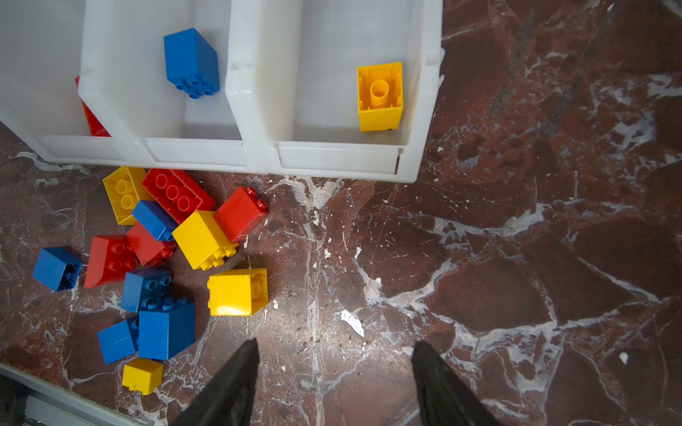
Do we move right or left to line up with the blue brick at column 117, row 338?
Left
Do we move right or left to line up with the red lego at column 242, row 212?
Left
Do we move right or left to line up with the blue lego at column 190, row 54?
Left
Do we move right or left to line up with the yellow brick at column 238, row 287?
Left
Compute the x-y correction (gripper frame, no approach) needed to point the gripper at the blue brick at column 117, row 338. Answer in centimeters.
Left 21.4 cm / down 12.5 cm
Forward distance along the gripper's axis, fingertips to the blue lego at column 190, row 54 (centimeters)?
18.9 cm
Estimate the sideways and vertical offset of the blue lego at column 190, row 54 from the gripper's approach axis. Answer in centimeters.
Left 12.2 cm / up 11.0 cm
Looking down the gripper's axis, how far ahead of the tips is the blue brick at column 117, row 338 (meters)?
0.104 m
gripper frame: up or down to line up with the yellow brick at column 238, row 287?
Down
